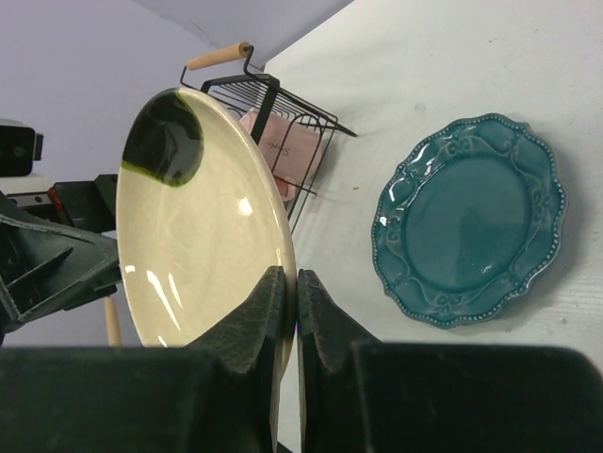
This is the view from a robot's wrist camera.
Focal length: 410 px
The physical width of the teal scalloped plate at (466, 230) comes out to 20 cm.
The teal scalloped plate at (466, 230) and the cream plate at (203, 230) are 28 cm apart.
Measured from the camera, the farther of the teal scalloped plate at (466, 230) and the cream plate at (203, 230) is the teal scalloped plate.
